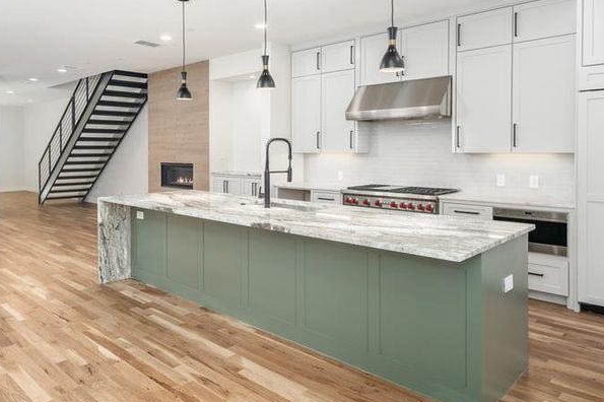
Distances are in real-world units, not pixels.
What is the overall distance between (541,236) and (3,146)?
51.2 feet

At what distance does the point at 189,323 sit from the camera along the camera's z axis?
372 centimetres

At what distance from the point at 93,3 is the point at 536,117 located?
4.63m

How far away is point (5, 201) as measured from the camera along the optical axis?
11.9m

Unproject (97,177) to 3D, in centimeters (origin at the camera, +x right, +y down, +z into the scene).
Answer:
(-525, -62, 1158)

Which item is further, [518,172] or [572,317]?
[518,172]

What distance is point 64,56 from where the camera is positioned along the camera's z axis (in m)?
7.15

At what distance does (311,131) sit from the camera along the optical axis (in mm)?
6443

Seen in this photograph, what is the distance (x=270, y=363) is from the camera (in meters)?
3.07

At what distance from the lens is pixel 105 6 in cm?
473

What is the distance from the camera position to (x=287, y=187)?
244 inches

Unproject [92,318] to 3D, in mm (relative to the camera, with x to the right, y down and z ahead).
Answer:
(-1733, 964, 3788)

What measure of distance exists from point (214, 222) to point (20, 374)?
174 centimetres

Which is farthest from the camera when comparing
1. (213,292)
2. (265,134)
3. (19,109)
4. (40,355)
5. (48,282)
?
(19,109)

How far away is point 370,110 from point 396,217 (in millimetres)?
2433

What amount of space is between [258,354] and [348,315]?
2.27ft

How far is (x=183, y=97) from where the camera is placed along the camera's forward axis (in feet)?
16.3

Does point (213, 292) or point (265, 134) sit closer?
point (213, 292)

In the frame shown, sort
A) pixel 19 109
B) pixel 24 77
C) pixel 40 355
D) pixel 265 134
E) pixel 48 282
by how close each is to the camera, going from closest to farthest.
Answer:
pixel 40 355 → pixel 48 282 → pixel 265 134 → pixel 24 77 → pixel 19 109

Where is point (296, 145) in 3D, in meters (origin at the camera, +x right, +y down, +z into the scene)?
(-0.09, -0.81, 6.66)

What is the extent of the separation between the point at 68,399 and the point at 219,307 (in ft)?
4.96

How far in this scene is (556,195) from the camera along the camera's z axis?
15.9 feet

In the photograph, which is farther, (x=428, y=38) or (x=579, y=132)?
(x=428, y=38)
